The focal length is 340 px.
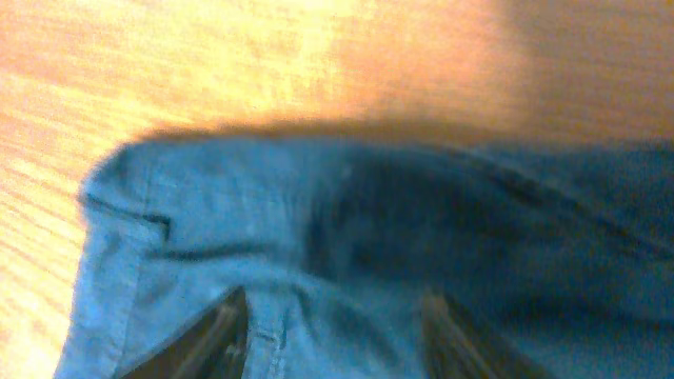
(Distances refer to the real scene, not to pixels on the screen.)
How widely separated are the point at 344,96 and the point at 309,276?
7.5 centimetres

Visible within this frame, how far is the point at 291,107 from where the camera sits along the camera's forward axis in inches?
5.87

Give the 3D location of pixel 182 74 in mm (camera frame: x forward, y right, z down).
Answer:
(167, -74, -56)

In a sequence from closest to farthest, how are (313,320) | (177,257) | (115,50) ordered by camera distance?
(313,320) → (177,257) → (115,50)

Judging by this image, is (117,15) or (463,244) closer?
(463,244)

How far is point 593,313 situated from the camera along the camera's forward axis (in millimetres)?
107

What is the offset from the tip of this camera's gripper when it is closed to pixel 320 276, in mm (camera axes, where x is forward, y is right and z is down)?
(40, -5, 0)

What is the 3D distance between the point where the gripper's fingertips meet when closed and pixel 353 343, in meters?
0.044

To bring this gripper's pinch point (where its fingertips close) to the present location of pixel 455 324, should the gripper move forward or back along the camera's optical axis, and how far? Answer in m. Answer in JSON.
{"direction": "back", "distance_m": 0.021}

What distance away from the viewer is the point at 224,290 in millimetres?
148

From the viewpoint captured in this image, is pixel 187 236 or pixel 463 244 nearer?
pixel 463 244

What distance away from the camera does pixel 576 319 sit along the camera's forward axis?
0.108 meters

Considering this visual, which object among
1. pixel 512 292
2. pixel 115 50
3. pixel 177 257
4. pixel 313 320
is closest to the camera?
pixel 512 292

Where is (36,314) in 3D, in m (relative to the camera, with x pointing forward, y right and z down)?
(0.178, -0.156, 0.066)

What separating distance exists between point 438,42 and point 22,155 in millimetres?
229

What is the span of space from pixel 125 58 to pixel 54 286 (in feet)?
0.410

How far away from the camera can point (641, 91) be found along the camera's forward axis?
11.4 centimetres

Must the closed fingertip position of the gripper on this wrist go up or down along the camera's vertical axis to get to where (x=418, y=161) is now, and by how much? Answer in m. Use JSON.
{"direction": "up", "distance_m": 0.045}

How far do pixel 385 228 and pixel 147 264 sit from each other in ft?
0.374

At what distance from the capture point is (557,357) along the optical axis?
0.352ft

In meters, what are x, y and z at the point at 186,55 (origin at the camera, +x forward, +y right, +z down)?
(0.167, -0.072, -0.065)

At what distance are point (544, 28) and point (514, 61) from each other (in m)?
0.015

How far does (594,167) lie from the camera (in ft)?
0.364

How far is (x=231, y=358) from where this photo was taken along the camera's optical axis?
0.081 metres

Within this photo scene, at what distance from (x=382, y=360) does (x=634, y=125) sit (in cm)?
12.0

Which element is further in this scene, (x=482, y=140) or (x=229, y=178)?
(x=229, y=178)

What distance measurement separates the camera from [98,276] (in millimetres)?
169
